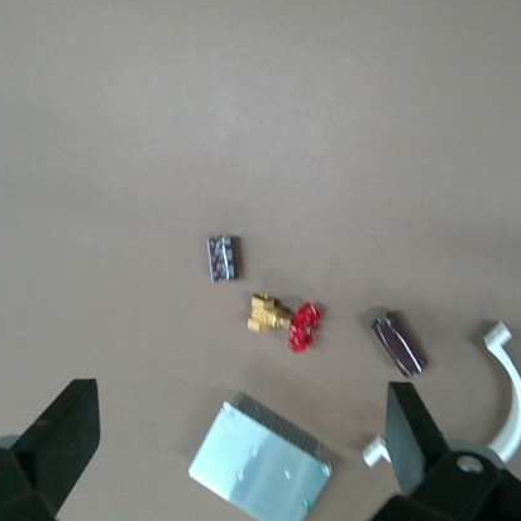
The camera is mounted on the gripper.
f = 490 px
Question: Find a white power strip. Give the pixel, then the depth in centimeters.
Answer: I can't answer that: there isn't a white power strip in the photo.

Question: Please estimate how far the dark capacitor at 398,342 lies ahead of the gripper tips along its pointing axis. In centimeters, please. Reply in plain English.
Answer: In the pointing direction, the distance still to close between the jaws and the dark capacitor at 398,342 is 31.5 centimetres.

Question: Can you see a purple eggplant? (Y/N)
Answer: N

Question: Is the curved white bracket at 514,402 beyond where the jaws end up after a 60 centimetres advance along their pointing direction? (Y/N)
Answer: N

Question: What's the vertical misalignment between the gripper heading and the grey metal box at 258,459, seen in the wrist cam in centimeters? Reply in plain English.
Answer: The gripper-frame vertical offset from the gripper line to the grey metal box at 258,459 comes out to 21.7 centimetres down.

